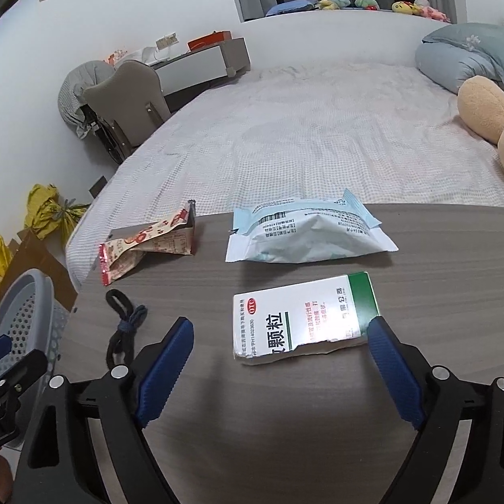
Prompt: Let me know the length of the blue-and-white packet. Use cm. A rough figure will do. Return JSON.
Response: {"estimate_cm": 11}

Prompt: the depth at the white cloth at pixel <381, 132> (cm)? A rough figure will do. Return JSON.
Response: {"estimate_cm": 48}

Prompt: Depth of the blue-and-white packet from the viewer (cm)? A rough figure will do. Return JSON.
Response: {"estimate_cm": 15}

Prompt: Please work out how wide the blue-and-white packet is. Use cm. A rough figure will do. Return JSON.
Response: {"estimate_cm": 4}

